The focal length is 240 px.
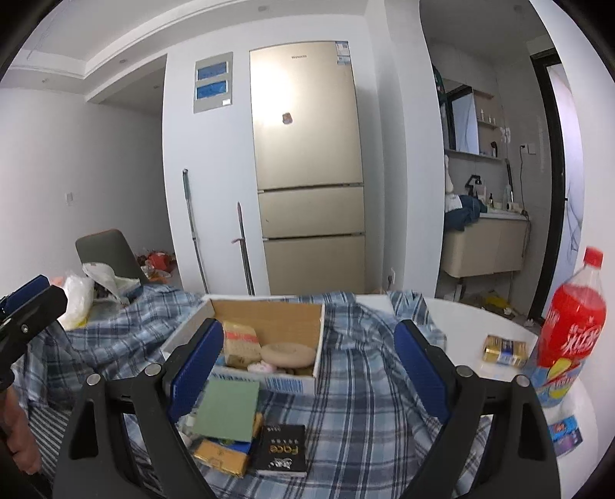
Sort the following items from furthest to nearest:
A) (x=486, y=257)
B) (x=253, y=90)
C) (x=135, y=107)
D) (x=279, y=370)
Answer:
(x=135, y=107) → (x=486, y=257) → (x=253, y=90) → (x=279, y=370)

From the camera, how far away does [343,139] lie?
1.021 meters

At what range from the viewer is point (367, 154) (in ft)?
4.991

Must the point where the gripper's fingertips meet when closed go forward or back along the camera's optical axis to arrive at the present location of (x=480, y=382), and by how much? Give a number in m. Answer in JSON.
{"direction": "back", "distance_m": 0.073}

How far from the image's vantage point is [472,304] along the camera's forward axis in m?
1.619

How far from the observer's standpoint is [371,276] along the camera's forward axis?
70.94 inches

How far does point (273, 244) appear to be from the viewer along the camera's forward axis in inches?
47.28

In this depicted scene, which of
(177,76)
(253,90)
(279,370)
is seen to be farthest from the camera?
(177,76)

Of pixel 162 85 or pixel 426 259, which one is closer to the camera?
pixel 426 259

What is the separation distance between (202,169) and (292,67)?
102.2 cm

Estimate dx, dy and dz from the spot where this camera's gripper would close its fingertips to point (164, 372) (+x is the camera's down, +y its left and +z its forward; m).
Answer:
(0.005, 0.052, -0.063)

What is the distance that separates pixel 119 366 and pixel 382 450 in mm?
417

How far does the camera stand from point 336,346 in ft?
1.221

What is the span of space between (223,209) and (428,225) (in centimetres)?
139.8

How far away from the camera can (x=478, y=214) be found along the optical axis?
3.593ft

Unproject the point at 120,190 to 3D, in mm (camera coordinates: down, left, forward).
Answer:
(-846, 2405, 2266)

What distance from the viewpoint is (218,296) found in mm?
573

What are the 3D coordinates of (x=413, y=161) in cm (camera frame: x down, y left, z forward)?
(-50.6, -56.8, 110.1)

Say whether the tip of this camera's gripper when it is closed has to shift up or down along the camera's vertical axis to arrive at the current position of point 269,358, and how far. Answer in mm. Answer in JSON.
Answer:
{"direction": "down", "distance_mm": 103}

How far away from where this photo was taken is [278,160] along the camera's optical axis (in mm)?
1071

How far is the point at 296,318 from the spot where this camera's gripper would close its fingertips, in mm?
325

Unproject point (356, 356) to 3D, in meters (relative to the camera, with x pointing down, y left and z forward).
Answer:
(0.157, -0.077, 0.340)

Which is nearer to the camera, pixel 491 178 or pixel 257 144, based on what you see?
pixel 257 144

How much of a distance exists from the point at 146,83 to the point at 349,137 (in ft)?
8.424

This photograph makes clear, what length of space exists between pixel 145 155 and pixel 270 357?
3.680m

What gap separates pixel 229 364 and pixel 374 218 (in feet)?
5.071

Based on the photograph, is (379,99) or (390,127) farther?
(379,99)
